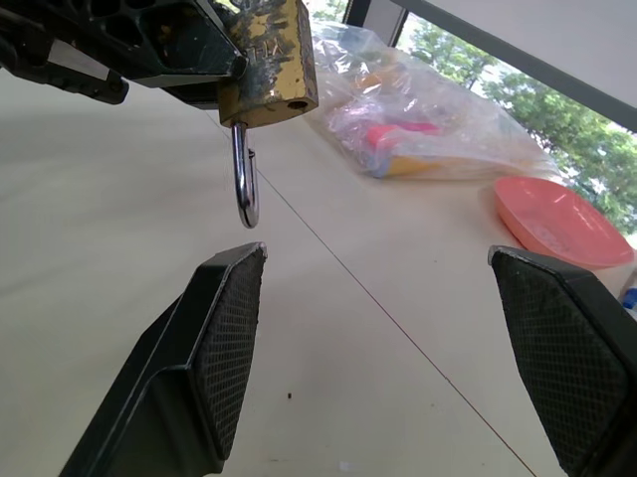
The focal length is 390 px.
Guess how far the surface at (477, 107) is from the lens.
Approximately 18.6 in.
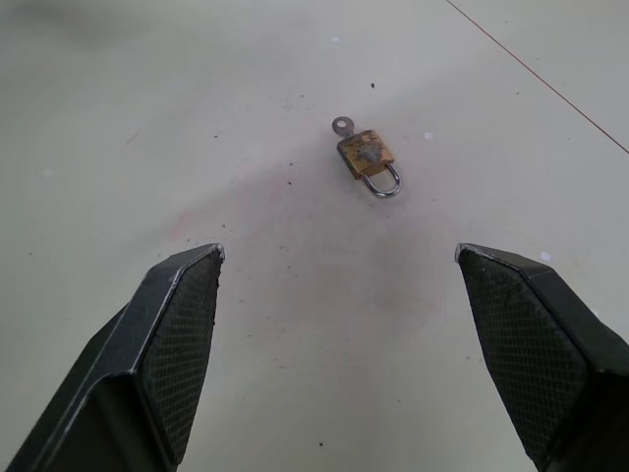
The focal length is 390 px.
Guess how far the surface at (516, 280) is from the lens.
Approximately 2.9 in.
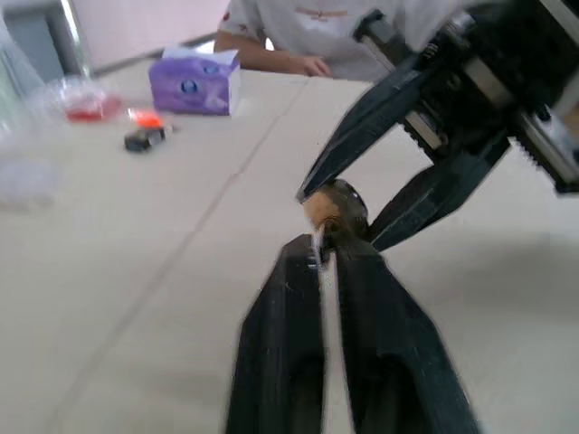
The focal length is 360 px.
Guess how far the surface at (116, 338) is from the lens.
Approximately 9.1 in.
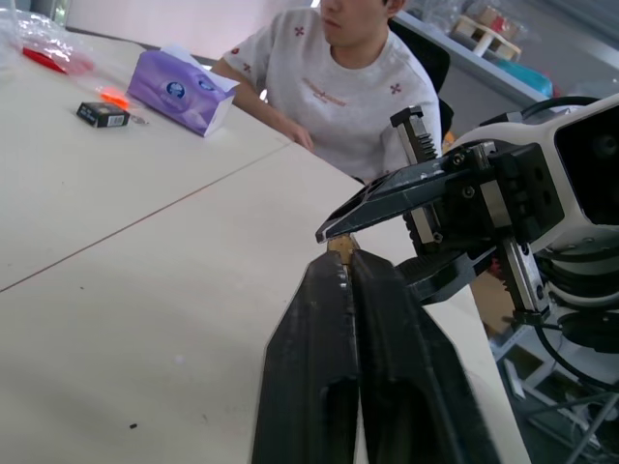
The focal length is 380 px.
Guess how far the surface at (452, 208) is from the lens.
Approximately 6.2 in.
